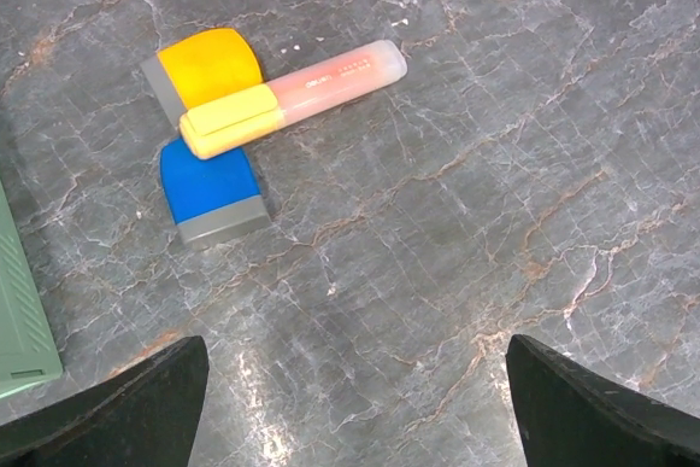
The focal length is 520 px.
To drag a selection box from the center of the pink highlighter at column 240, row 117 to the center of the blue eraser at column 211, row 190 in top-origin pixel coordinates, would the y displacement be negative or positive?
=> Positive.
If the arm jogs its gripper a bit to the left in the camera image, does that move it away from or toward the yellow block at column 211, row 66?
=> Toward.
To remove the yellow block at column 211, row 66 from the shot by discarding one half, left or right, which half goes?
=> Left.
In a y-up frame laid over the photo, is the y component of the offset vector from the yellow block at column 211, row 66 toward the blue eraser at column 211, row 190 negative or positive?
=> Negative.
